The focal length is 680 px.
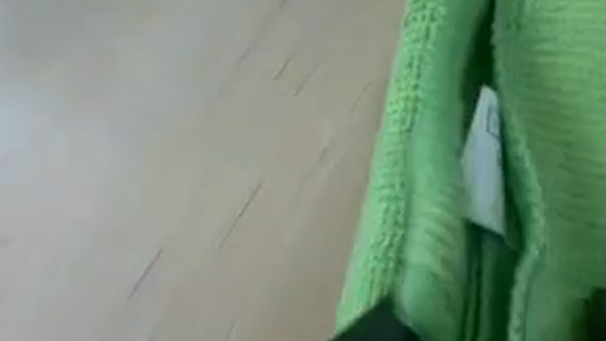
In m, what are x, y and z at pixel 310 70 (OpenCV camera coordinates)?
(0.002, -0.020, 0.139)

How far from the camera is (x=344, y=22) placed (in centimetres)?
14.2

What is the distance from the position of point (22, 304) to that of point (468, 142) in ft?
0.285

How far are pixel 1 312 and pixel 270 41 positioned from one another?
0.232ft

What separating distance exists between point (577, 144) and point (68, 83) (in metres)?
0.100

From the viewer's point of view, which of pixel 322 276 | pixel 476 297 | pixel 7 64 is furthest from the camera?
pixel 7 64

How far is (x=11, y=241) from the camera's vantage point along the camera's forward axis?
139 mm

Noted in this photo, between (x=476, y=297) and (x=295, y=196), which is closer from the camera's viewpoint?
(x=476, y=297)

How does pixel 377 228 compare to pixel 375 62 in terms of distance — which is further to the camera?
pixel 375 62

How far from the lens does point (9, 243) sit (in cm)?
13.9

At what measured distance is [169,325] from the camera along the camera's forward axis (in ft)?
0.421

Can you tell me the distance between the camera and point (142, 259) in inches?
5.23

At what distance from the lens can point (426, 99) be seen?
0.103 m

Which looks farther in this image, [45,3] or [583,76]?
[45,3]

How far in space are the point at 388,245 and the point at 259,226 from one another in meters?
0.039

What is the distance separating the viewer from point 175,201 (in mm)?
136

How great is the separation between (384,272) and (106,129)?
0.071 m

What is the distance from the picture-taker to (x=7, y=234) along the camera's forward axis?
0.457ft

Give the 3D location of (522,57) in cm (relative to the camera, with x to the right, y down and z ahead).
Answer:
(3.6, -1.9, 10.8)

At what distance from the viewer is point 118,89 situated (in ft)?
0.476

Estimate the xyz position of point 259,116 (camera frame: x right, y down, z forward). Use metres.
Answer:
(-0.008, -0.010, 0.138)

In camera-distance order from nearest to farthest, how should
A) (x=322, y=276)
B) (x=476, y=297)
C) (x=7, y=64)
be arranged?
(x=476, y=297) < (x=322, y=276) < (x=7, y=64)

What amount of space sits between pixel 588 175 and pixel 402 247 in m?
0.032
